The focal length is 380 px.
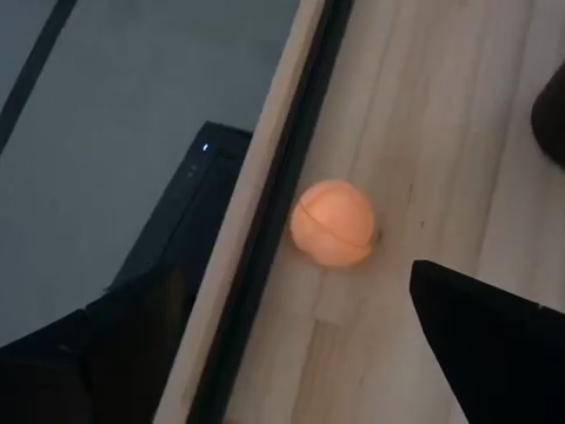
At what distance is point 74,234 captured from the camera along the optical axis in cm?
106.1

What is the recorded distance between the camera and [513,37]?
291 millimetres

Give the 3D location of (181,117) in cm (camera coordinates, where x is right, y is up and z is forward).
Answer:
(-30.5, 28.6, 114.0)

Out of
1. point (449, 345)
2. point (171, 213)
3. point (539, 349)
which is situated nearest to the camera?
point (539, 349)

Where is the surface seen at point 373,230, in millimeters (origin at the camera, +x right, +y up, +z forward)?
(60, -12, 255)

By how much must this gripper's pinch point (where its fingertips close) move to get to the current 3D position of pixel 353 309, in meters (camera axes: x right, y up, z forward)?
(0.039, -0.041, 0.131)

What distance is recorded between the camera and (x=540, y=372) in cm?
6.5

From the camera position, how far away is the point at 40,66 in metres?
1.214

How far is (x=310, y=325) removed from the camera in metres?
0.239

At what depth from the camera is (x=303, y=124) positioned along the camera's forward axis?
0.853 ft

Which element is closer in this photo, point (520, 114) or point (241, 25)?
point (520, 114)

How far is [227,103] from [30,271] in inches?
29.49

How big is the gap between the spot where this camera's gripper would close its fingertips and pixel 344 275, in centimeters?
14.3

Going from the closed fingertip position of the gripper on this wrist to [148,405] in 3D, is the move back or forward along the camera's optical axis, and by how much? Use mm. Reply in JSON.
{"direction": "back", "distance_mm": 27}

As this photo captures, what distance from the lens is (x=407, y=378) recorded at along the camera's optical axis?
22.9 centimetres

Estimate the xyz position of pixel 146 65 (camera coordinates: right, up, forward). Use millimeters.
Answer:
(-436, 469, 1200)

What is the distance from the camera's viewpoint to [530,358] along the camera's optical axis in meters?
0.067

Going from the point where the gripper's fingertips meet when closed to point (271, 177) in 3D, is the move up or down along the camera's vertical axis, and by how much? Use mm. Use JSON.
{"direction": "up", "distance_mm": 43}

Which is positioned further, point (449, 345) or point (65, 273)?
point (65, 273)

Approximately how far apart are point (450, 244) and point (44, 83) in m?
1.368

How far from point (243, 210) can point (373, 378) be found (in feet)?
0.439

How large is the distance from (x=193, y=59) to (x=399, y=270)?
1.138m

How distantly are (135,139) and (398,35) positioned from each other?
99.2cm

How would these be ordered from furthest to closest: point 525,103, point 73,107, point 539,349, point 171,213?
1. point 73,107
2. point 171,213
3. point 525,103
4. point 539,349

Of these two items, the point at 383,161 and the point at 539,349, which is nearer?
the point at 539,349

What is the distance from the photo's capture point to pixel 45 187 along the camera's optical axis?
3.619ft

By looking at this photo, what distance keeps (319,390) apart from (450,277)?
0.164 metres
